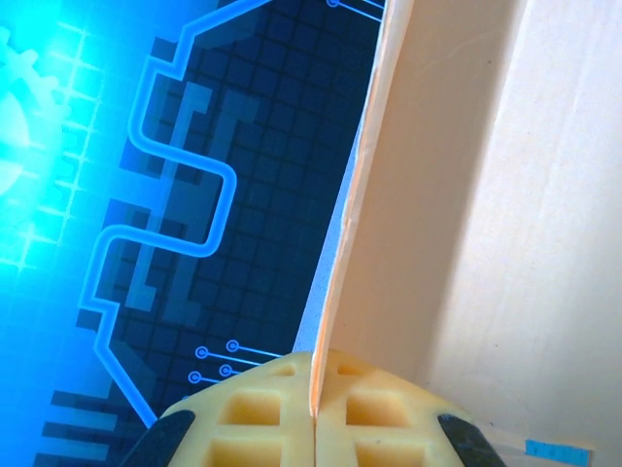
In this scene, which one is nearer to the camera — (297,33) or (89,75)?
(89,75)

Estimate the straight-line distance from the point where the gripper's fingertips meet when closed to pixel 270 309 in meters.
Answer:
0.458

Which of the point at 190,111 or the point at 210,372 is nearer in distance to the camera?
the point at 190,111

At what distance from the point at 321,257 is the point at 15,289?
15.70 inches

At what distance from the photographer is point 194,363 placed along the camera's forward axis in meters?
0.528

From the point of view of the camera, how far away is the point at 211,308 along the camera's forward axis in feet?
1.724

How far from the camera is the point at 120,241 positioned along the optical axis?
49.6 centimetres

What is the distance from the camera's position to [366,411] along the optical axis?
72 millimetres

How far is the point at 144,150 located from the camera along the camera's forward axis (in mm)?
492

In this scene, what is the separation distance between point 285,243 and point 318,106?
0.198 m

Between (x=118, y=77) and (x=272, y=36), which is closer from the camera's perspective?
(x=118, y=77)

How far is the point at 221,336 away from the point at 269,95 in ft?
1.114

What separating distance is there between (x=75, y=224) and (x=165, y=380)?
24.2 cm

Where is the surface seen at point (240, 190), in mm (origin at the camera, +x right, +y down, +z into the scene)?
(-97, -59, 520)

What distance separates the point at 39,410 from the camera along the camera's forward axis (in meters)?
0.495

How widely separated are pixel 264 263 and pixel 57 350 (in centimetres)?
29.4

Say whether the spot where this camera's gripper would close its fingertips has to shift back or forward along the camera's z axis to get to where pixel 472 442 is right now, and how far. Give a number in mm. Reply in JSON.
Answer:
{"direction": "back", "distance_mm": 37}

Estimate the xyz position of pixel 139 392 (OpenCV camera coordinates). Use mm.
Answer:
(-236, 220, 517)

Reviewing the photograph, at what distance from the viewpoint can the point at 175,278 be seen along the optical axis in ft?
1.683

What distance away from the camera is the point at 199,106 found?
1.642 feet

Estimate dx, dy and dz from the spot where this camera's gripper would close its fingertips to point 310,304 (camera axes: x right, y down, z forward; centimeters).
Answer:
(-0.2, 6.5, 43.8)

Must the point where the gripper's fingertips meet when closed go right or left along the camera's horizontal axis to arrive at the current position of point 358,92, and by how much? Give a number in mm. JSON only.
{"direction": "right", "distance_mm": 66}

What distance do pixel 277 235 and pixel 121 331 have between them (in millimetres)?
245

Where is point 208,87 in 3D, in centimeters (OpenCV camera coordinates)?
(-13.6, -19.4, 50.0)

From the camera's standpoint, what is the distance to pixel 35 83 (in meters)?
0.462
